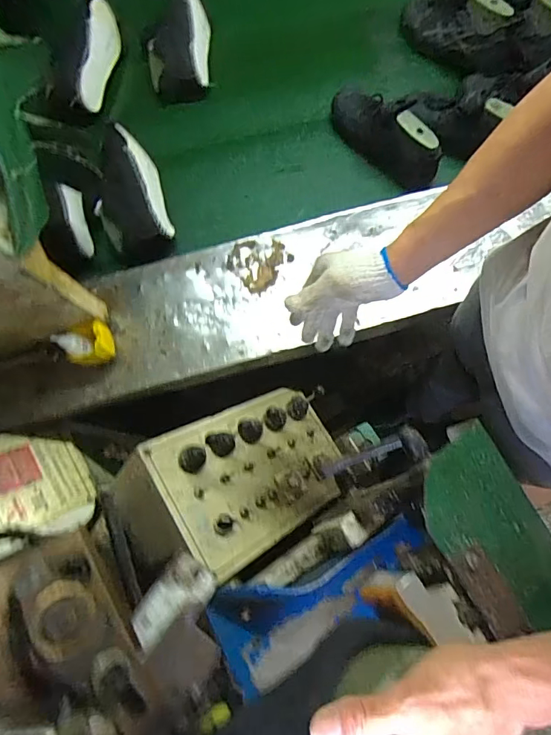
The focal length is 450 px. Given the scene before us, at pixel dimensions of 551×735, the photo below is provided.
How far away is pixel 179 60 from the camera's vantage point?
3.172 feet

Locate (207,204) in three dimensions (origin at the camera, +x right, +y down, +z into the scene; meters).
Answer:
(-0.133, -0.336, 0.943)

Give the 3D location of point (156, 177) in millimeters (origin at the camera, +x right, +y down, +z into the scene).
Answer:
(-229, -375, 911)

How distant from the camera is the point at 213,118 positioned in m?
1.006

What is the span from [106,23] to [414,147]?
2.289 feet

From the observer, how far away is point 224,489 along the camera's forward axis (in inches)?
27.63

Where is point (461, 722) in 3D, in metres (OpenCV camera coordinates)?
(0.115, 0.217, 0.272)

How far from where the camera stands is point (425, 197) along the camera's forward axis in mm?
824

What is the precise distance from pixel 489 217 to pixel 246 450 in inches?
19.52

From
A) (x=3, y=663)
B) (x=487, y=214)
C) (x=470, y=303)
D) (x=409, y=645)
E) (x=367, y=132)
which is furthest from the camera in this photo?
(x=367, y=132)

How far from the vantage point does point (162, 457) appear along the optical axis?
0.680 m

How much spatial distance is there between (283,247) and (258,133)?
0.982 feet

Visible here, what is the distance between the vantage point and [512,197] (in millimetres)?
442

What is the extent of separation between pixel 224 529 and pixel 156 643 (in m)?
0.264

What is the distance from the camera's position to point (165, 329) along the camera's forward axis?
0.820 meters

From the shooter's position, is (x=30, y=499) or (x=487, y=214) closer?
(x=487, y=214)

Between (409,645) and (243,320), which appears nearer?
(409,645)

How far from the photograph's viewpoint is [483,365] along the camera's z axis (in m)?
0.601

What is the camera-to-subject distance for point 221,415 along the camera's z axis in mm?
762

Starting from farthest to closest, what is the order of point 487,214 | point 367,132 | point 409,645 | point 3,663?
point 367,132, point 487,214, point 409,645, point 3,663

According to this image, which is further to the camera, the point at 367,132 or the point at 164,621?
the point at 367,132

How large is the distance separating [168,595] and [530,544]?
331 millimetres

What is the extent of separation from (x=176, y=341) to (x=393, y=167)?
541 mm
